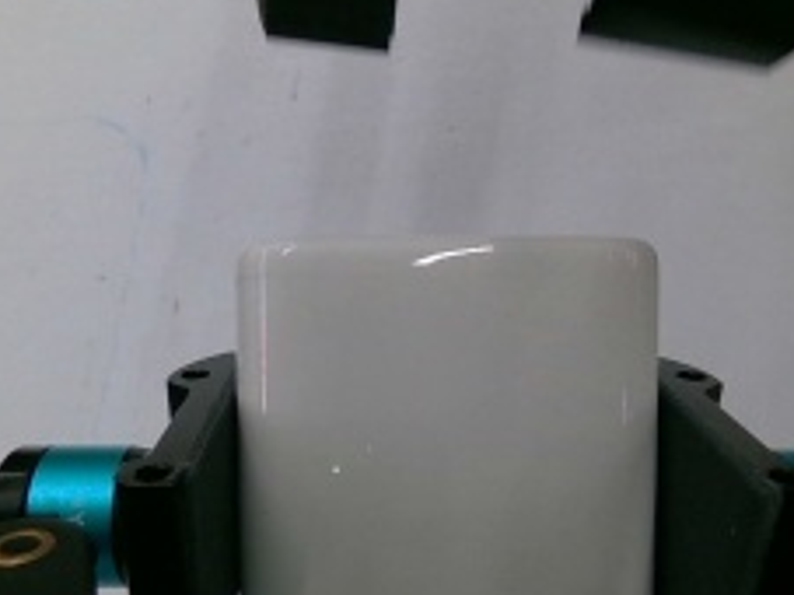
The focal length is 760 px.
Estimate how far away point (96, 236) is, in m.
0.328
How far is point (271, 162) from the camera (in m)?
0.316
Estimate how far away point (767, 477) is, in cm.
6.2
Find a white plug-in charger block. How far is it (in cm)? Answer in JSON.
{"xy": [445, 358], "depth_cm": 7.3}
